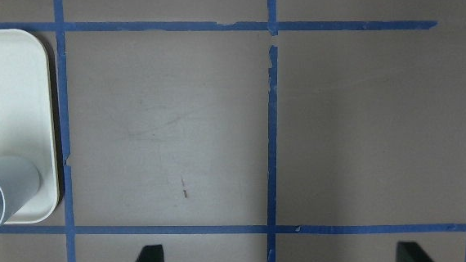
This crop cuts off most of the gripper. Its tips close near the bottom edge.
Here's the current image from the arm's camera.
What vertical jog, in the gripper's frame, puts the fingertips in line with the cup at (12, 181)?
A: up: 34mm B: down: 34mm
B: down: 34mm

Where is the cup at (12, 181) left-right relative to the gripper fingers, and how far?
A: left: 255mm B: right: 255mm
A: left: 255mm

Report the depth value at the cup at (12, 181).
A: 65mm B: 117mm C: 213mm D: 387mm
D: 387mm

